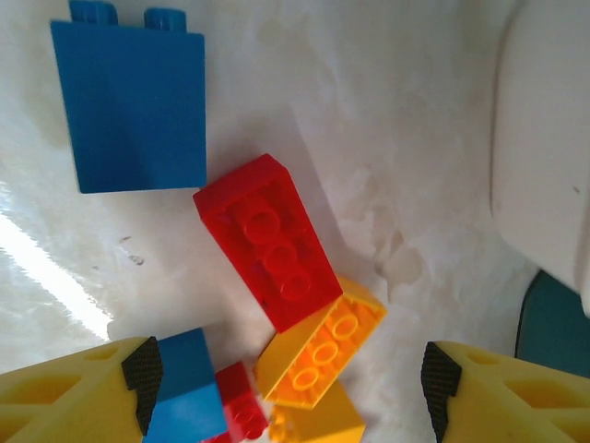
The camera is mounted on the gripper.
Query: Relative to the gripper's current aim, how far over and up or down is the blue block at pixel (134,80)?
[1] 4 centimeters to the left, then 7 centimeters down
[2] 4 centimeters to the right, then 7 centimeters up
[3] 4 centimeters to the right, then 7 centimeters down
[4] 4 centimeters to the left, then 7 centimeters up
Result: [4]
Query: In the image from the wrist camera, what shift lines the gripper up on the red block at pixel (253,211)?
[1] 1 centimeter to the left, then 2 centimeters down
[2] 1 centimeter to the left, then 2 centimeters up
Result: [2]
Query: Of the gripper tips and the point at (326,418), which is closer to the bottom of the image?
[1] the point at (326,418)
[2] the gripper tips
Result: [1]
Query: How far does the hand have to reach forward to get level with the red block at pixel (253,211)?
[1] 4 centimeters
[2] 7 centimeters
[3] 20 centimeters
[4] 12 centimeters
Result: [1]
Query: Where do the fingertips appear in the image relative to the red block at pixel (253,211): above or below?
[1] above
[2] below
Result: [2]
